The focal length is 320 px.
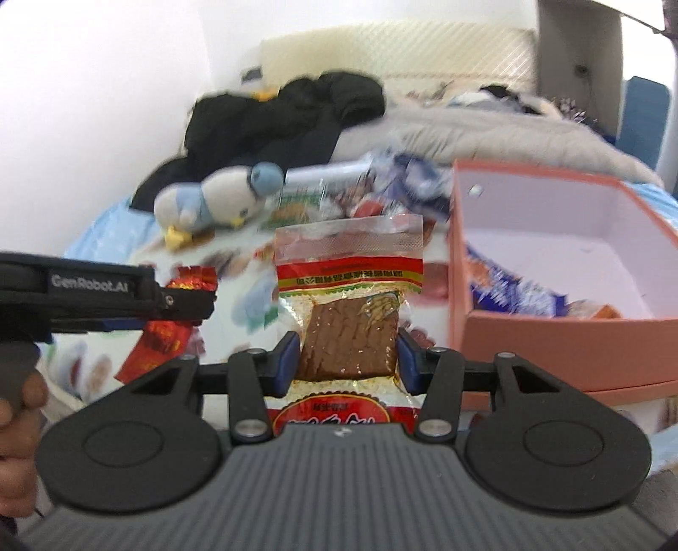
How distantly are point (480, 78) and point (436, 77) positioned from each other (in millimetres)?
277

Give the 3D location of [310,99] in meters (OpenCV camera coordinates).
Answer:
(-0.102, -0.487, 0.842)

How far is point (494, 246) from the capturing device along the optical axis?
0.441 meters

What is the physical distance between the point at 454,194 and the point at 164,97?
6.196 feet

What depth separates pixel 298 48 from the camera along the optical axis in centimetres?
164.7

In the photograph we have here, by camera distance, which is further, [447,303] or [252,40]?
[252,40]

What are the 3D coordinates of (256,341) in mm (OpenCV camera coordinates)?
(-102, 90, 345)

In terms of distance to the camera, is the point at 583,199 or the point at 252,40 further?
the point at 252,40

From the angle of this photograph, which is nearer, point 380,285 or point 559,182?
point 380,285

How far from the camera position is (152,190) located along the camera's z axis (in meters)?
0.744

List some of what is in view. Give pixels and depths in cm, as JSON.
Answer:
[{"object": "brown slab", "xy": [350, 335], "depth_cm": 13.8}, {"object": "open salmon-pink box", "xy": [551, 335], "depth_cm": 16.9}]

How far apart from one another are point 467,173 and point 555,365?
1.103 ft

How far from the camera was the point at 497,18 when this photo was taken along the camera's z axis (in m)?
1.327

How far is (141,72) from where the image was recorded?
1236 mm

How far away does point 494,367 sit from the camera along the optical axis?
0.269 feet

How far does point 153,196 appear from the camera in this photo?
733 millimetres

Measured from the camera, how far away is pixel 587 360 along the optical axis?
0.171 m

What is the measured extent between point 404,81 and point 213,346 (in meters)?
1.863
